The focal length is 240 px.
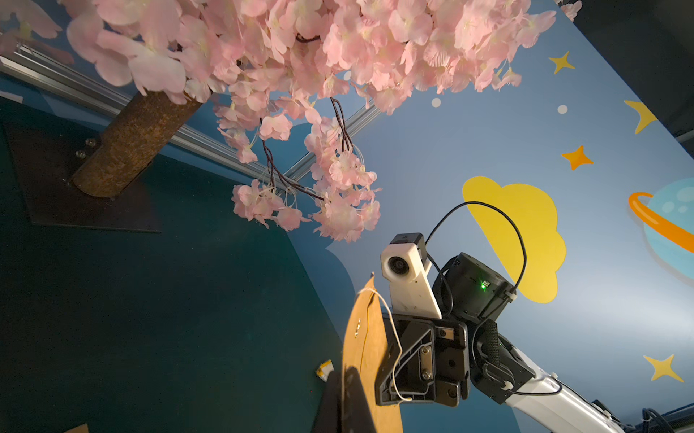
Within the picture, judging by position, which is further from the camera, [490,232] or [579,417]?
[490,232]

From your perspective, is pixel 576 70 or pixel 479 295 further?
pixel 576 70

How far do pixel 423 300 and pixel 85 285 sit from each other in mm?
375

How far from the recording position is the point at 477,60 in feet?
0.82

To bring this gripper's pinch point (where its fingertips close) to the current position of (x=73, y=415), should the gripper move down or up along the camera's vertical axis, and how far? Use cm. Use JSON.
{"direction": "down", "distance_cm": 10.3}

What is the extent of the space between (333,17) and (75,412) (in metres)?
0.40

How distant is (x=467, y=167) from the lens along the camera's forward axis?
67.7cm

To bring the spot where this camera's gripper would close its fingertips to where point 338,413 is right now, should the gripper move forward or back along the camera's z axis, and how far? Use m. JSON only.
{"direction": "back", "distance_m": 0.024}

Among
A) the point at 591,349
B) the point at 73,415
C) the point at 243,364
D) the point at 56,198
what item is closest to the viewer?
the point at 73,415

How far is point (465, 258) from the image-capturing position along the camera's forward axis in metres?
0.30

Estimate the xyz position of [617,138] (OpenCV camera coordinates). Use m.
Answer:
(0.658, -0.219, 0.579)

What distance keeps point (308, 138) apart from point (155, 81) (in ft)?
0.81

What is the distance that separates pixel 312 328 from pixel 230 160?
42.9 centimetres

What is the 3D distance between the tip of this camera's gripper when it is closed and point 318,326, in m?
0.59

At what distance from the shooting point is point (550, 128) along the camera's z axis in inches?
24.42

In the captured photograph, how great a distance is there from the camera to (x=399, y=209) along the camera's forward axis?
2.400ft

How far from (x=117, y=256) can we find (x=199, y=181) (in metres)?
0.26

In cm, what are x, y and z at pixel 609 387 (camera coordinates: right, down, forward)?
(63.5, 33.5, 57.1)

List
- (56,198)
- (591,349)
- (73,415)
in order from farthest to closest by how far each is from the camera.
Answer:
(591,349)
(56,198)
(73,415)

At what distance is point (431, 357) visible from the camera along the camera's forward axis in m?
0.22

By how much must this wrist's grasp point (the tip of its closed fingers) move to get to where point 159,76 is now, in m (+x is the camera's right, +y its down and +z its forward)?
(-0.090, -0.124, 0.025)

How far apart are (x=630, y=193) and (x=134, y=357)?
98.9 cm

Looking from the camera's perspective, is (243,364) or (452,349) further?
(243,364)

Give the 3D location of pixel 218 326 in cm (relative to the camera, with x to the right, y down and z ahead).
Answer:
(-20.2, 13.8, 39.5)

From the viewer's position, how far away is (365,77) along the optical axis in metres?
0.23

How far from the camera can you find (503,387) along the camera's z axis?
288mm

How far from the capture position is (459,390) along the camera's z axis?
0.729ft
